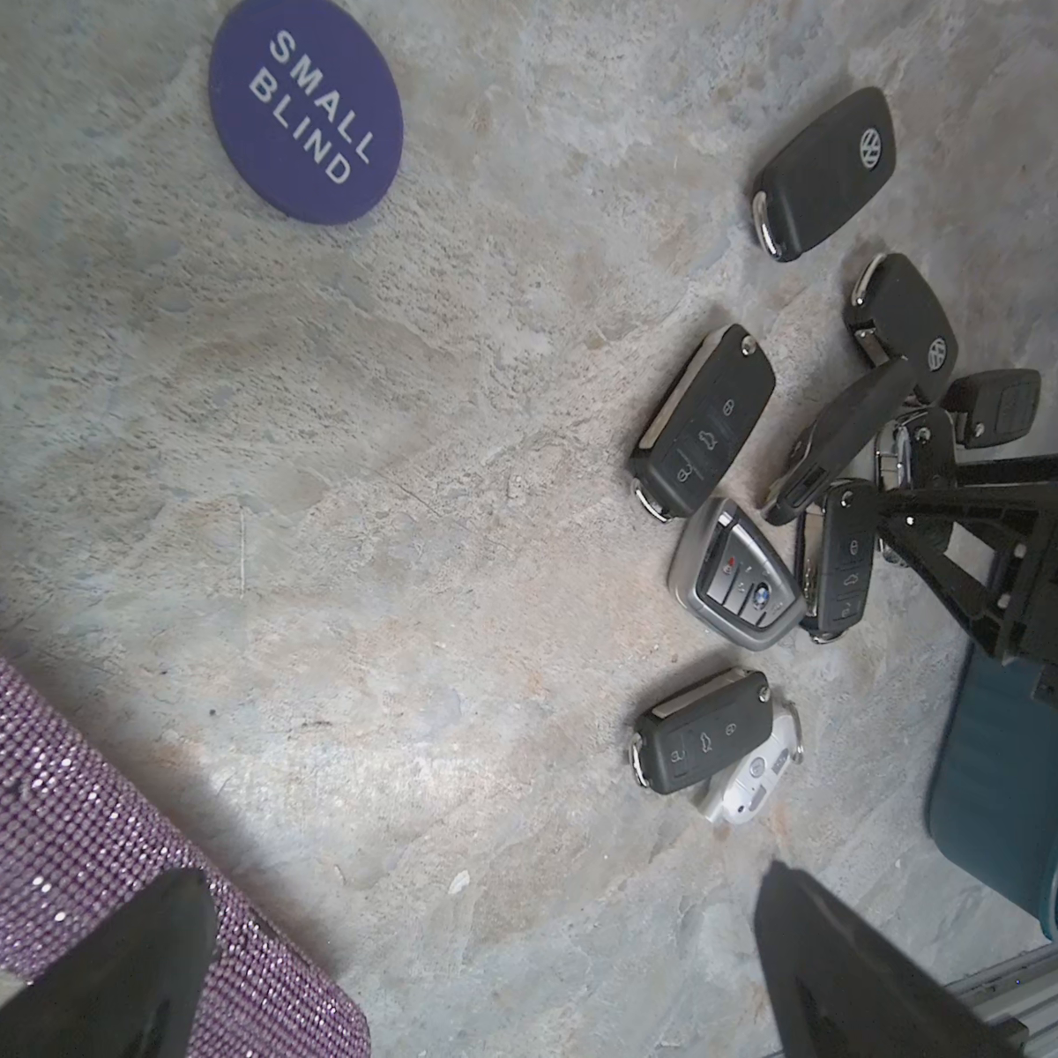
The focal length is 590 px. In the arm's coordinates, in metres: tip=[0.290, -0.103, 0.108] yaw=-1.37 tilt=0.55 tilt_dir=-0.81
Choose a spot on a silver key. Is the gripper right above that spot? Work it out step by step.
Silver key: at (733, 579)
Spot straight below the gripper: (342, 676)
Gap right in the picture ≈ 0.148 m
Gap up in the picture ≈ 0.015 m
Picture right, in the arm's axes = (cos(yaw), sin(yaw)) = (cos(-1.37), sin(-1.37)) = (0.199, -0.980)
Picture up, in the arm's axes = (-sin(yaw), cos(yaw)) = (0.980, 0.199)
Move = gap right × picture right + gap up × picture up = 0.148 × (0.199, -0.980) + 0.015 × (0.980, 0.199) = (0.044, -0.142) m
Goal = tip + move = (0.290, -0.103) + (0.044, -0.142) = (0.334, -0.245) m
Length of the move = √(0.044² + (-0.142)²) = 0.149 m
Lined up (within 0.02 m)? 0.149 ≥ 0.02, so no
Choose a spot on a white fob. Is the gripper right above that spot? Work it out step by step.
White fob: at (753, 769)
Spot straight below the gripper: (342, 676)
Gap right in the picture ≈ 0.173 m
Gap up in the picture ≈ -0.068 m
Picture right, in the arm's axes = (cos(yaw), sin(yaw)) = (cos(-1.37), sin(-1.37)) = (0.199, -0.980)
Picture up, in the arm's axes = (-sin(yaw), cos(yaw)) = (0.980, 0.199)
Move = gap right × picture right + gap up × picture up = 0.173 × (0.199, -0.980) + (-0.068) × (0.980, 0.199) = (-0.032, -0.183) m
Goal = tip + move = (0.290, -0.103) + (-0.032, -0.183) = (0.258, -0.286) m
Length of the move = √((-0.032)² + (-0.183)²) = 0.186 m
Lined up (within 0.02 m)? 0.186 ≥ 0.02, so no
